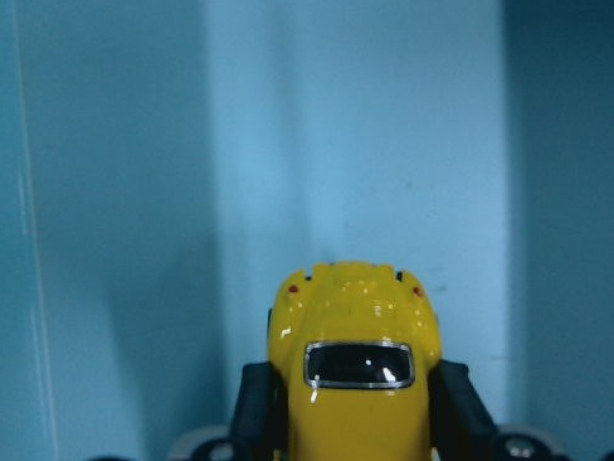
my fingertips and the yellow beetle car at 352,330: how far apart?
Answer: Approximately 3.0 cm.
